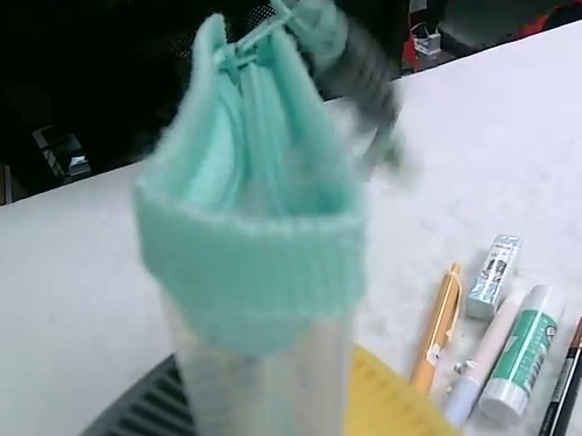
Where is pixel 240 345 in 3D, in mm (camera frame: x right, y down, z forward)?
(-6, 16, 65)

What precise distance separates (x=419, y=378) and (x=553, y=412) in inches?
2.46

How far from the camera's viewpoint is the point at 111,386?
0.31 m

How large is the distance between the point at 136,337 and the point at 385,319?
6.12 inches

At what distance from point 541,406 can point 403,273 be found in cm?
11.0

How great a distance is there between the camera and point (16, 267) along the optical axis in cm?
40.1

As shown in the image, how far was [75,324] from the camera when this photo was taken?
348 mm

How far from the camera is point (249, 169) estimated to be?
89 millimetres

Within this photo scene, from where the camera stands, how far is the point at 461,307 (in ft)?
1.02

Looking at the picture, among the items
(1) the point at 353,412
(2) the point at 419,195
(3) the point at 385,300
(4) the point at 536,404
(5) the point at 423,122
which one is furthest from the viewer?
(5) the point at 423,122

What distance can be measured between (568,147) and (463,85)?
0.430 feet

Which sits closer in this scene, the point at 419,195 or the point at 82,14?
the point at 419,195

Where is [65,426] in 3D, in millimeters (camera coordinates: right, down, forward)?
(-124, 115, 292)

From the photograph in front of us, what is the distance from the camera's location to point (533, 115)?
45.1cm

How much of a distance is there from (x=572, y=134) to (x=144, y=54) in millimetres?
423

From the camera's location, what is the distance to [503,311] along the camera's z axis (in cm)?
29.9

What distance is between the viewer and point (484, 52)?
1.805 feet

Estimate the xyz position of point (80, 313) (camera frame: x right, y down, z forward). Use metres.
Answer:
(-0.141, 0.064, 0.356)

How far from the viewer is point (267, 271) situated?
6.1 cm

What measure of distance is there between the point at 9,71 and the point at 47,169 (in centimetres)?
30.4

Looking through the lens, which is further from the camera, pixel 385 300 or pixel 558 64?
pixel 558 64

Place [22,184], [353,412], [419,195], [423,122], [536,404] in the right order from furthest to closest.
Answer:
1. [22,184]
2. [423,122]
3. [419,195]
4. [536,404]
5. [353,412]
